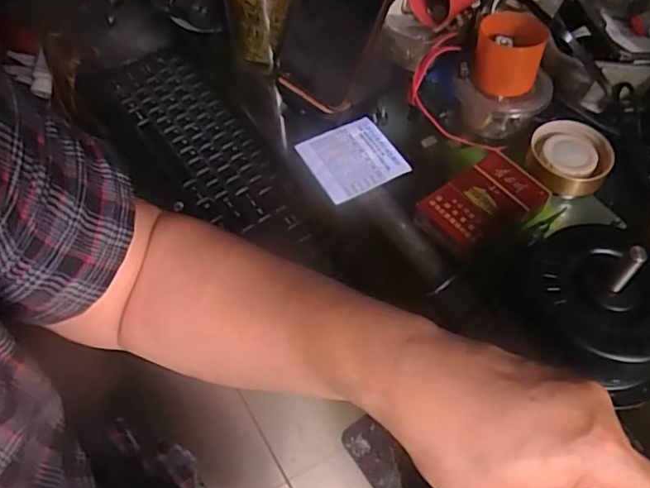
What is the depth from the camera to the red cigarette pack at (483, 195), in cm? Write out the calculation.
Edges: (435, 238), (528, 172)
Physical span across the view ≈ 8.4 cm
Apparent span = sqrt((528 - 435)^2 + (238 - 172)^2) = 114 px
Focal length ≈ 560 px
Distance from the camera = focal length * physical span / apparent span = 560 * 8.4 / 114 = 41.3 cm
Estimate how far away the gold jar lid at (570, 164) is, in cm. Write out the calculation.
Edges: (525, 159), (615, 159)
Physical span across the view ≈ 7.2 cm
Apparent span = 615 - 525 = 90 px
Distance from the camera = focal length * physical span / apparent span = 560 * 7.2 / 90 = 44.8 cm
